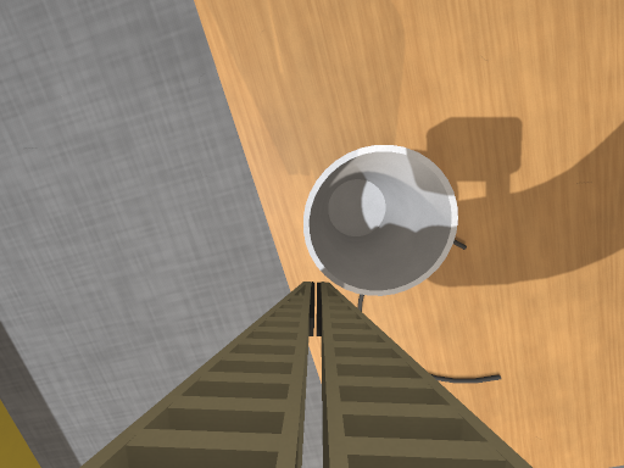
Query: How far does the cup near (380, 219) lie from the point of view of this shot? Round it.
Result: 20 centimetres
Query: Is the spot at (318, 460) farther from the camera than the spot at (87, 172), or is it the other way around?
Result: the spot at (318, 460)
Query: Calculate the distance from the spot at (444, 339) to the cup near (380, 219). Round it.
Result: 13 centimetres
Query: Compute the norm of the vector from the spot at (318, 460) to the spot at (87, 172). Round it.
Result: 36 centimetres
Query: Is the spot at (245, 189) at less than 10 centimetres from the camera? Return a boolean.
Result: false
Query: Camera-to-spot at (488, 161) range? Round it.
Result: 19 centimetres
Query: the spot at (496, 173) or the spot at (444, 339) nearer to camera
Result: the spot at (496, 173)
